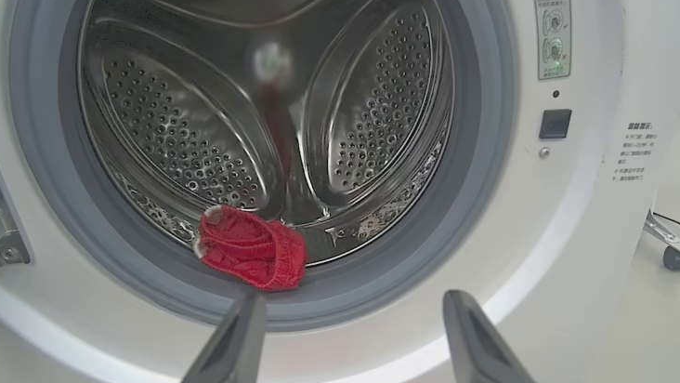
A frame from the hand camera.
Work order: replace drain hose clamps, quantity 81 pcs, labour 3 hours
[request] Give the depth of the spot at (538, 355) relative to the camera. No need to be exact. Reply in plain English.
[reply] In camera coordinates, the spot at (538, 355) has a depth of 39 cm.
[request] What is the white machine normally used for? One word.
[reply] Washing
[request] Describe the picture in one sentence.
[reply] A crumpled red cloth lies at the open door of a white front-loading washing machine, with two dark gripper fingers in the foreground.
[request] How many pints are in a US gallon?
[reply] There are 8 pints in a US gallon.
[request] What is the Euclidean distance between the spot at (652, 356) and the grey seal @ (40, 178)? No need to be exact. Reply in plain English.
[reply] The straight-line distance between the spot at (652, 356) and the grey seal @ (40, 178) is 87 cm.
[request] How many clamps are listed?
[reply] 81 pcs
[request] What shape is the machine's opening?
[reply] The opening is round.
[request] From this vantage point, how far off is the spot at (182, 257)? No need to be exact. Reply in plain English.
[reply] Looking through the camera, the spot at (182, 257) is about 35 cm away.
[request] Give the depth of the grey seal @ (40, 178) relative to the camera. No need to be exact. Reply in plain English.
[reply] In camera coordinates, the grey seal @ (40, 178) has a depth of 27 cm.
